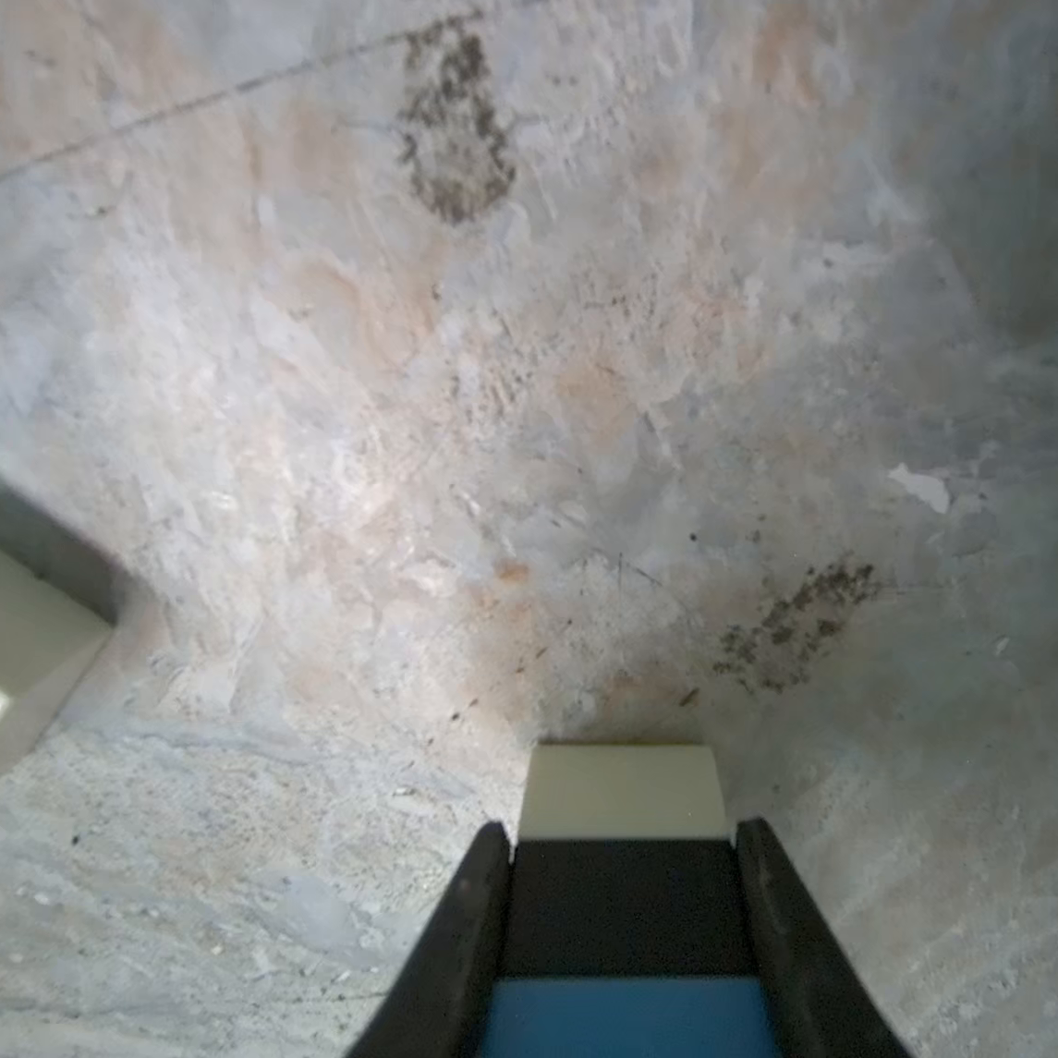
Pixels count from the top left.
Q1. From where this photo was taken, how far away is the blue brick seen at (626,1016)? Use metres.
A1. 0.067 metres.

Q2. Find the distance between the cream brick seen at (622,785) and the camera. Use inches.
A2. 3.9 inches, roughly.

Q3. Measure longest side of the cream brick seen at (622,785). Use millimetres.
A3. I'd guess 31 millimetres.

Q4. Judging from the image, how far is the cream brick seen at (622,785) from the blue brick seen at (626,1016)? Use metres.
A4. Close to 0.033 metres.

